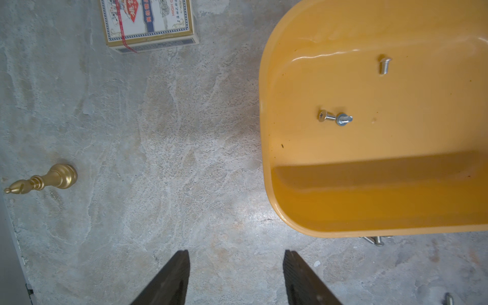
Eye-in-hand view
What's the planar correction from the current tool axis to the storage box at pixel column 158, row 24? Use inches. left: 2.9 inches / up: 4.8 inches
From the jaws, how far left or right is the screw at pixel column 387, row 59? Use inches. right: 5.5 inches
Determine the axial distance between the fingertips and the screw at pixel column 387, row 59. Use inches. 4.7 inches
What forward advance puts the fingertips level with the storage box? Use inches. 5.2 inches
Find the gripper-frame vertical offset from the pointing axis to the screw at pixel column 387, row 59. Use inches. up: 3.7 inches
